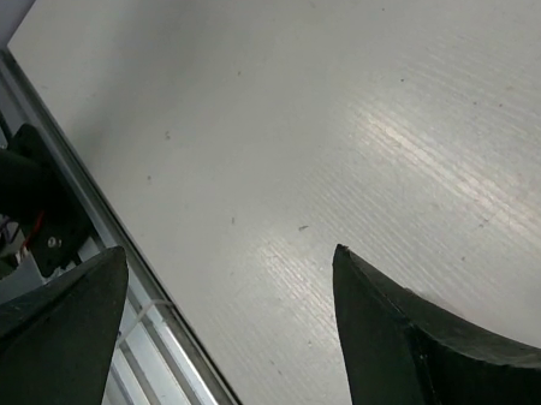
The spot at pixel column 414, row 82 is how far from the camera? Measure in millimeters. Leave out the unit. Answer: 302
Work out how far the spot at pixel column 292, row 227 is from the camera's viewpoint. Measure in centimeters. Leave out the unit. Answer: 31.8
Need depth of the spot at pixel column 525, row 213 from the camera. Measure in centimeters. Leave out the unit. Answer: 24.9
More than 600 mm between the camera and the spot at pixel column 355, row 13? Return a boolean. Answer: false
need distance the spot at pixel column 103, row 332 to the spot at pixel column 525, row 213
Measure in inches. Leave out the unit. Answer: 8.6
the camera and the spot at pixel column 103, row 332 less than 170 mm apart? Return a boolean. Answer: true
